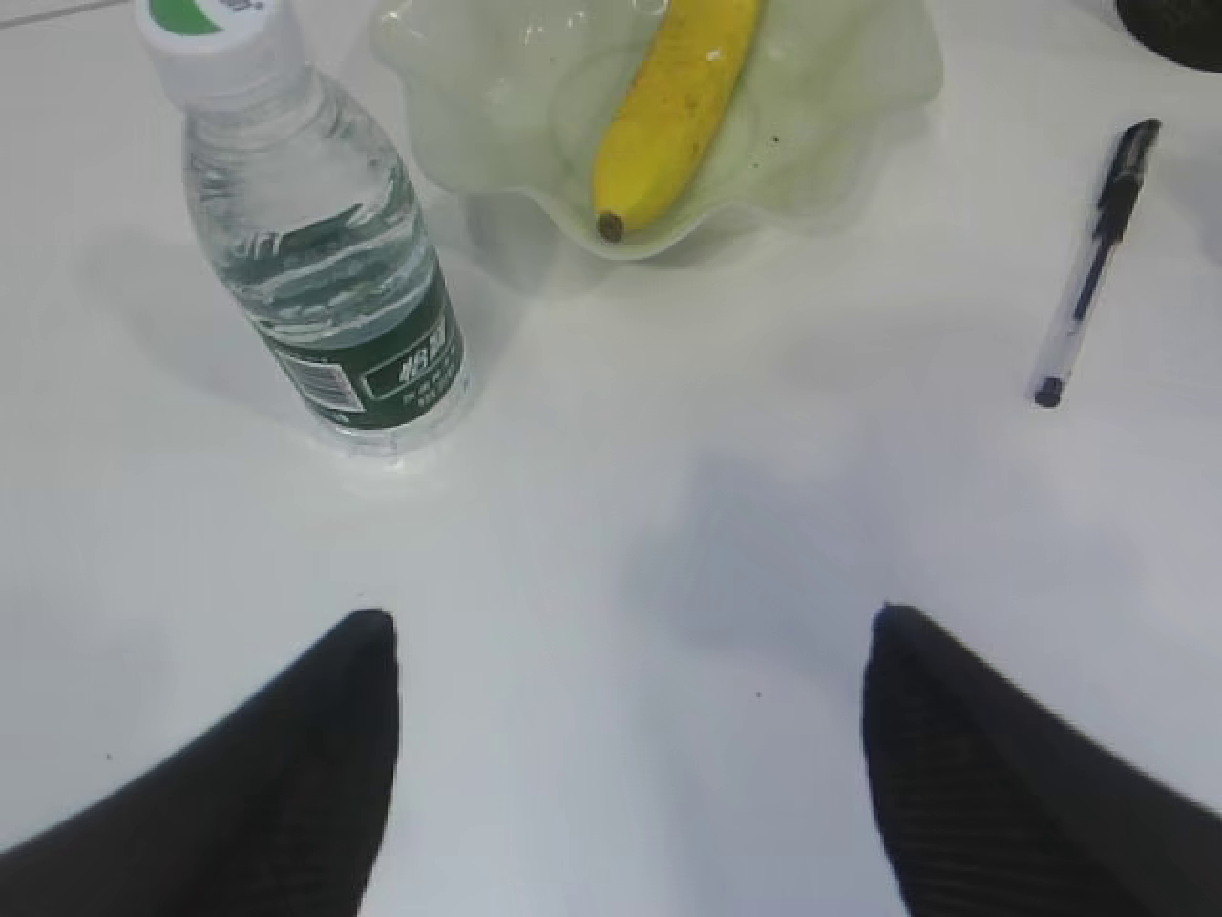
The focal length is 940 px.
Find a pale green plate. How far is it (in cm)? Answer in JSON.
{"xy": [516, 85], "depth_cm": 41.8}
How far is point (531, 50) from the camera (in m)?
0.425
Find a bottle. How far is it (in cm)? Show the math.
Location: (302, 209)
Opposite edges: (203, 249), (407, 179)
Span in pixels = sqrt((407 - 203)^2 + (249 - 179)^2) = 216 px
True span: about 5.6 cm
Distance = focal length * true span / span in pixels = 940 * 5.6 / 216 = 24.4 cm
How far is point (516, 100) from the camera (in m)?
0.416
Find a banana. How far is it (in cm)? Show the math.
Location: (659, 134)
Opposite edges: (629, 93), (715, 135)
Span in pixels = sqrt((715 - 629)^2 + (135 - 93)^2) = 96 px
True span: about 3.9 cm
Distance = focal length * true span / span in pixels = 940 * 3.9 / 96 = 38.2 cm
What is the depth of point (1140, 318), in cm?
36.9
